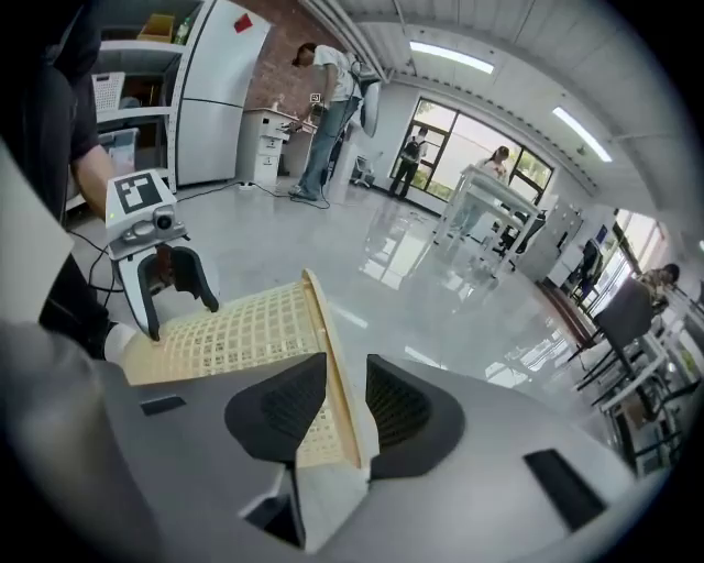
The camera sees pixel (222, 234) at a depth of 61.2 cm.
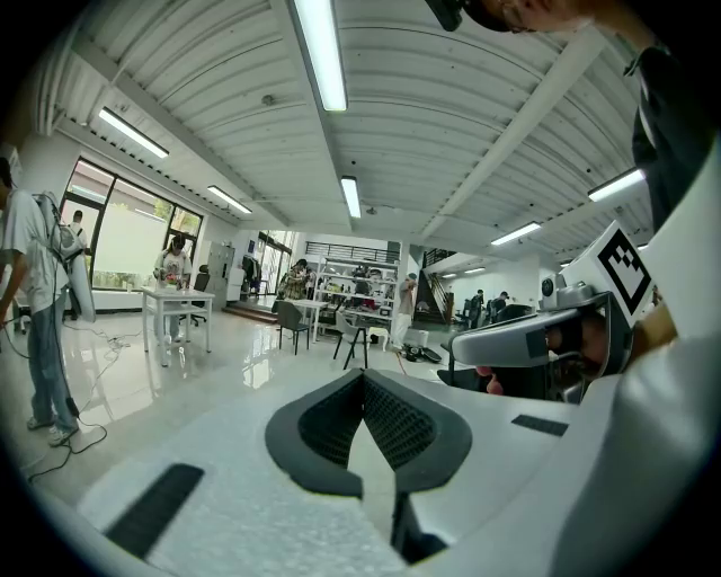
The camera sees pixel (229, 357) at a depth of 180.6 cm.
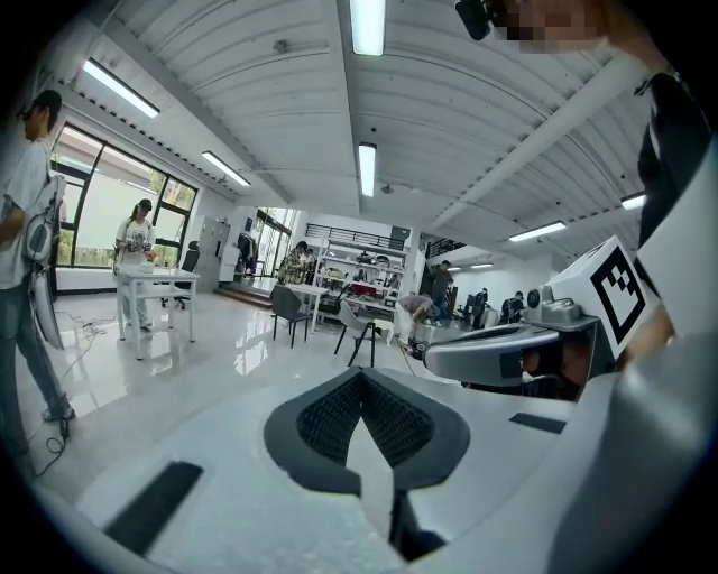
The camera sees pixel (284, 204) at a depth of 404.8 cm.
